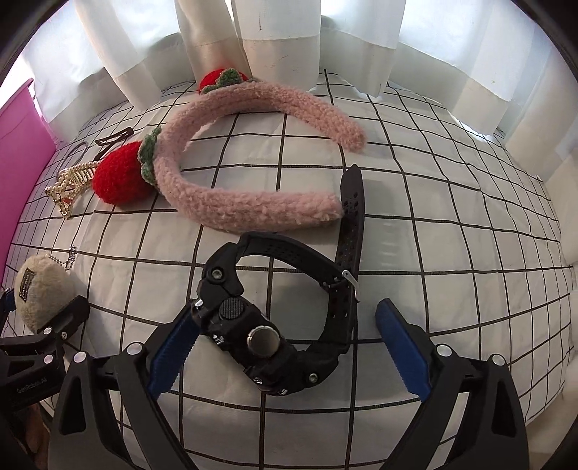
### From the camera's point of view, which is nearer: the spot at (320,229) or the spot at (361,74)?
spot at (320,229)

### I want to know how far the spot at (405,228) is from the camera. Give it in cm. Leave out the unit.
13.5

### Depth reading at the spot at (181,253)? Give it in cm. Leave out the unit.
12.9

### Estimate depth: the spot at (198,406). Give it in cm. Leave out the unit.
9.2

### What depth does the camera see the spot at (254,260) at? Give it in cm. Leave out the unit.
12.7

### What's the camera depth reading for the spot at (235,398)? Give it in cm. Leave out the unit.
9.5

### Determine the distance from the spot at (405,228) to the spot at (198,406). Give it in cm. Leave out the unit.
16.8

